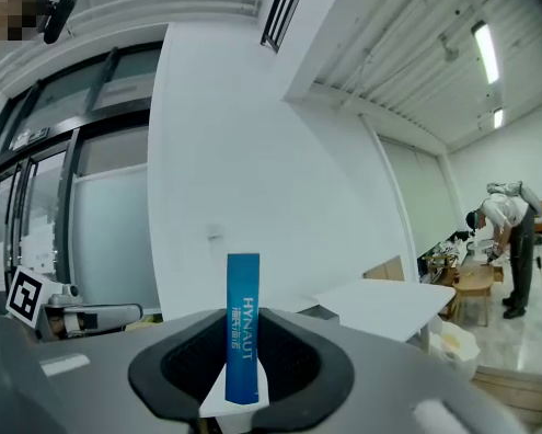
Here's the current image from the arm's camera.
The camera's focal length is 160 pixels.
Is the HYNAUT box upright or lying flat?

The HYNAUT box is upright.

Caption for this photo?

A wide-angle view of a bright white room with a slim printed box in front and a person bending over at the right.

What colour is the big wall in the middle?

The big wall in the middle is white.

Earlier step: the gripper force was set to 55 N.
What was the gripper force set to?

55 N

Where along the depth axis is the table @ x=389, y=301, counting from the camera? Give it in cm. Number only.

57

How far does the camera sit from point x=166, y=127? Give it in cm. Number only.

100

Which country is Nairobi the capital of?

Kenya

